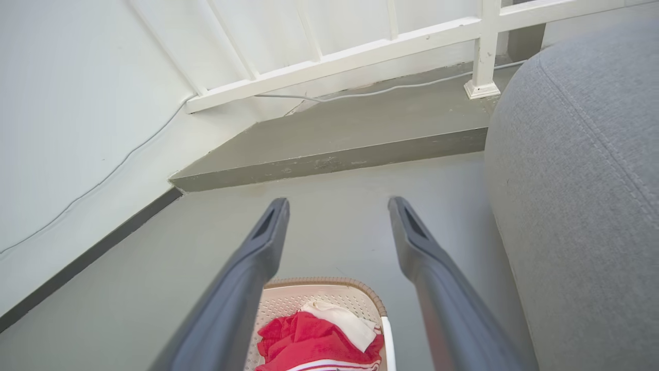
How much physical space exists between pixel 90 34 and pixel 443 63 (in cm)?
95.1

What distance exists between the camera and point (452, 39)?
21.38 inches

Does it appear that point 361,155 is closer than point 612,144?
No

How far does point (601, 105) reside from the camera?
200 millimetres

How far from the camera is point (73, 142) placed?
25.78 inches

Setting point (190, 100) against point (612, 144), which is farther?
point (190, 100)

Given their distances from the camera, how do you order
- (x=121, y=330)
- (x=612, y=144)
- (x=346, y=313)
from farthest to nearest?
(x=121, y=330), (x=346, y=313), (x=612, y=144)

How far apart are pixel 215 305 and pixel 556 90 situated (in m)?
0.333

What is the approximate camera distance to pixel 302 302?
1.407 feet

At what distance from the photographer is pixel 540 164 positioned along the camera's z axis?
0.242 metres

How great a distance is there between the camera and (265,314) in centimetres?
43.3

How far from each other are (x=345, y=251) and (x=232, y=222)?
361 mm

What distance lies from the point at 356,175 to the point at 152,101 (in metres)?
0.630

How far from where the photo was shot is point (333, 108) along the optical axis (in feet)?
2.696

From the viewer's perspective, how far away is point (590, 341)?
170 mm

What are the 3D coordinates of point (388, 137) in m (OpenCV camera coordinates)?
(0.148, -0.117, 0.632)

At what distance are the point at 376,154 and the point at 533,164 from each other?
41.4cm

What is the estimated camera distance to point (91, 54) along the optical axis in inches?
23.46

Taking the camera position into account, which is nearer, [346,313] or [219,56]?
[346,313]

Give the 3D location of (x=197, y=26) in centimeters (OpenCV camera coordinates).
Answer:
(-37.3, -44.9, 69.5)

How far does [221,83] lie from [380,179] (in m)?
0.589

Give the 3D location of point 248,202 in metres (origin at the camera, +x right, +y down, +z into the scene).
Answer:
(-0.241, 0.054, 0.755)

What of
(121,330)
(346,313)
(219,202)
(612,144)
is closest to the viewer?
(612,144)
